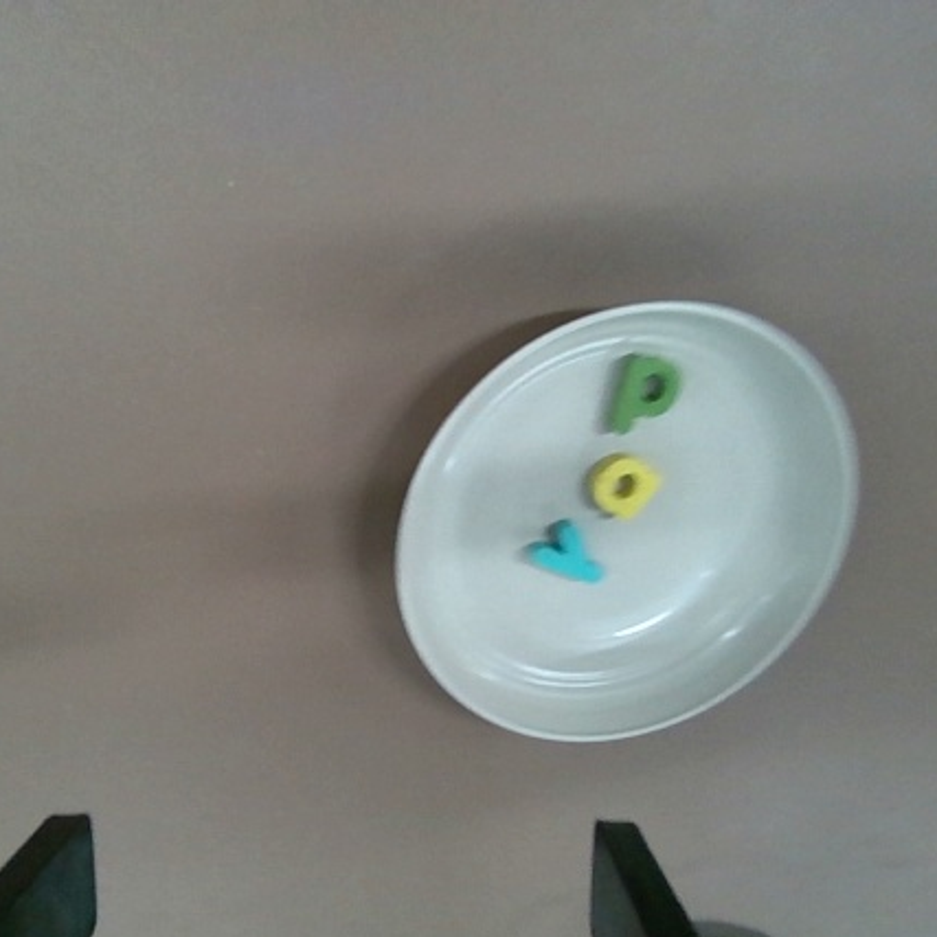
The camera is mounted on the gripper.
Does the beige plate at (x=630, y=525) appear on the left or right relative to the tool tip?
Right.
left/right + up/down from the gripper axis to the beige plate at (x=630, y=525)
111 millimetres to the right and 37 millimetres up.
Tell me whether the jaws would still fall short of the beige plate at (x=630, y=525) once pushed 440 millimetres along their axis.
No.
